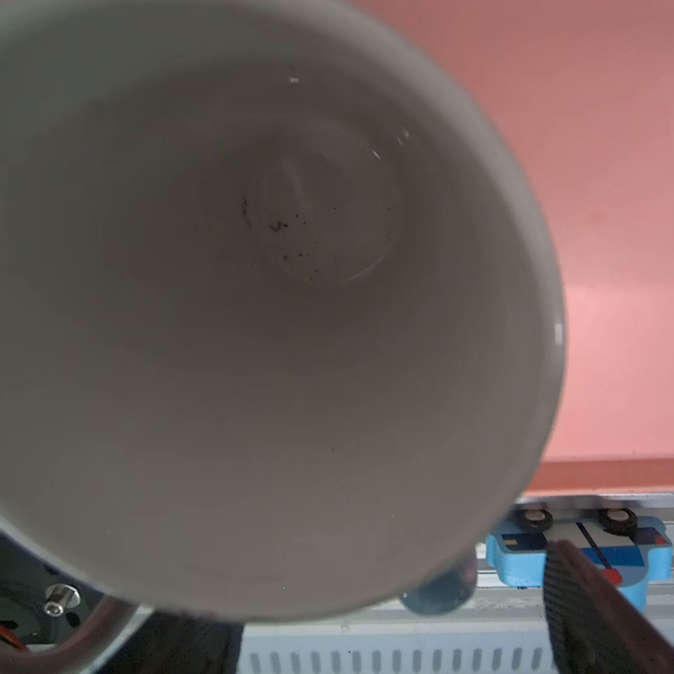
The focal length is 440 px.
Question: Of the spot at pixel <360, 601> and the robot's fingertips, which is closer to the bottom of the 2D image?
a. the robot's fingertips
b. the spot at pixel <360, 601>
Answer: b.

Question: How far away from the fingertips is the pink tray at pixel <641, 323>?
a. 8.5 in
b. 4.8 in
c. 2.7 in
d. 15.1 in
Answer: b.

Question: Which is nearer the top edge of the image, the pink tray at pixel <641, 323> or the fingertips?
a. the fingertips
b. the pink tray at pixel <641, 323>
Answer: b.

